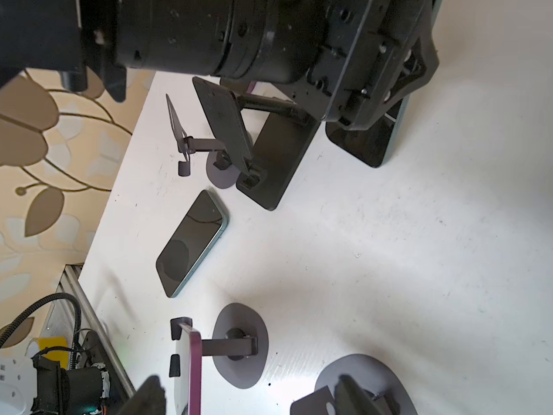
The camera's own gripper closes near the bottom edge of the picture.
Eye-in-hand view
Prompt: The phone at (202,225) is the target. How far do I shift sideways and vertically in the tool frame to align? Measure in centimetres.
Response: left by 6.2 / down by 9.1

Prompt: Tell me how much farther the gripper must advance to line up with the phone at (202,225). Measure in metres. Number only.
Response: 0.297

